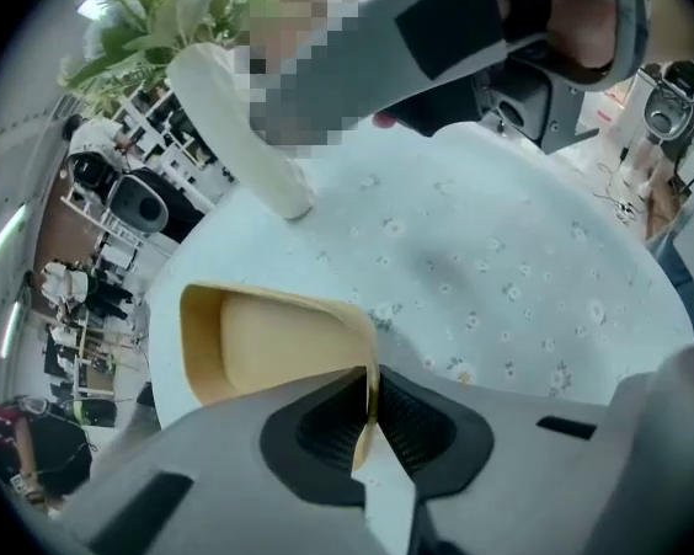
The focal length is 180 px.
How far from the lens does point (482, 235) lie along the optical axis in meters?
0.24

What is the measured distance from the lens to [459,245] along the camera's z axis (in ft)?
0.81

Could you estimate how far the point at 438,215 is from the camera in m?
0.27

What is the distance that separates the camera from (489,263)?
0.741 feet

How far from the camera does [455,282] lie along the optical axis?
0.764ft

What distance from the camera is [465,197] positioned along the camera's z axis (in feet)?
0.87

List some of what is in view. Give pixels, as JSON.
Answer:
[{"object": "container", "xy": [278, 342]}]

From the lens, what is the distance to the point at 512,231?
0.23m

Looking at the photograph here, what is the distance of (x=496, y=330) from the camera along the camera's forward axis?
0.20m

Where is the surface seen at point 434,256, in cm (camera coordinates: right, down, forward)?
(12.8, -3.1, 25.2)

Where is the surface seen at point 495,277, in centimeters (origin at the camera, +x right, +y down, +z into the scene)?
(21.0, 0.1, 21.8)
